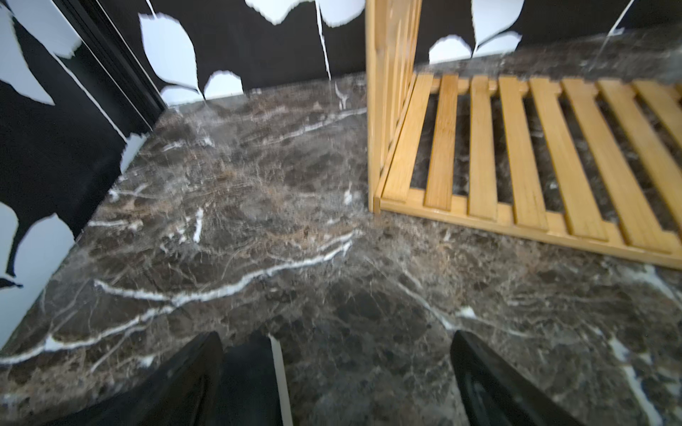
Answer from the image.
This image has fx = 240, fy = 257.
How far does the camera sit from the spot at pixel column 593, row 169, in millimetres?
214 millimetres
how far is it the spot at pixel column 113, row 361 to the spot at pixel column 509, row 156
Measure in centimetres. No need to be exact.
34 centimetres
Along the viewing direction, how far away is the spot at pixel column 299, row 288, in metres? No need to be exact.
0.18 metres
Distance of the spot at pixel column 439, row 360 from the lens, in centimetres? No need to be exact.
14 centimetres
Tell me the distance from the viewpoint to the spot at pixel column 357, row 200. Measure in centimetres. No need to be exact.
23 centimetres
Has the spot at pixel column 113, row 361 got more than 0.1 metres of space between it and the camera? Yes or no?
Yes
